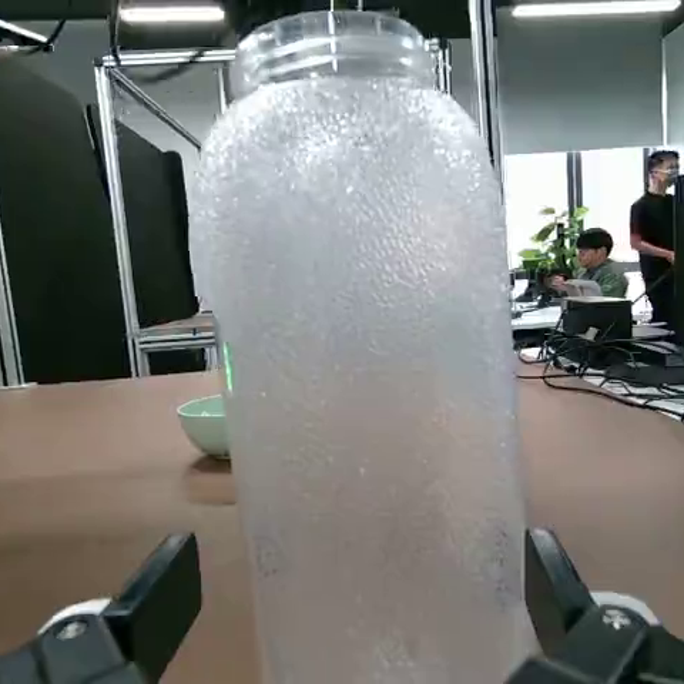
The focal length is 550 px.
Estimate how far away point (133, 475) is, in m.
0.574
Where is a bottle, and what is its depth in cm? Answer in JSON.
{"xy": [374, 371], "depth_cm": 12.9}
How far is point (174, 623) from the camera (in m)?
0.123
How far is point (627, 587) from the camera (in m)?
0.308
